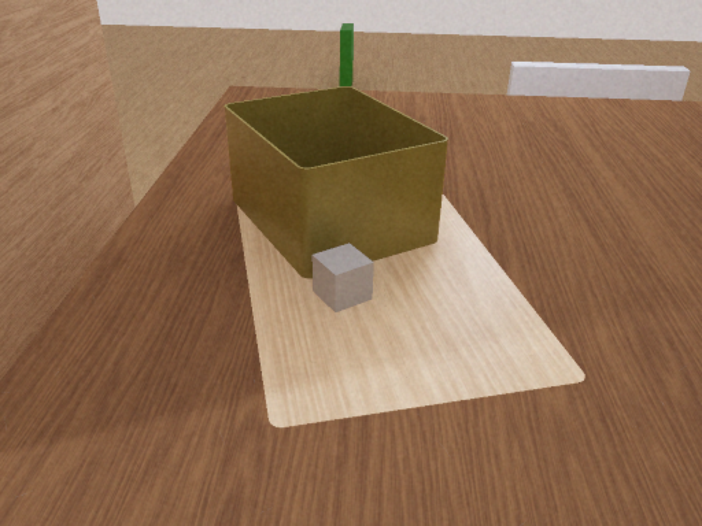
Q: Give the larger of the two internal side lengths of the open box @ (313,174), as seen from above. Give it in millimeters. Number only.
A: 225
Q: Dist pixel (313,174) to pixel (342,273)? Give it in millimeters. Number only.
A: 102
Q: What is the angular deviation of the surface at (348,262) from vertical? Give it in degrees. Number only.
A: 89
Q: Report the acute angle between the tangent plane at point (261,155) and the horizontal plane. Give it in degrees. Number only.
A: 90
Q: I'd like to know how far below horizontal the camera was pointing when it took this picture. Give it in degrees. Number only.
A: 32
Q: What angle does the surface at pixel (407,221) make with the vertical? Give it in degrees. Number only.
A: 0
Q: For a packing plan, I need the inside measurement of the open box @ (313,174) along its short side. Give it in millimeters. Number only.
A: 178
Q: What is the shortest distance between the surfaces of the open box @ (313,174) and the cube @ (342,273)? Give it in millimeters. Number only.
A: 19
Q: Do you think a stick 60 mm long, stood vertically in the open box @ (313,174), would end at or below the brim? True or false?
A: True
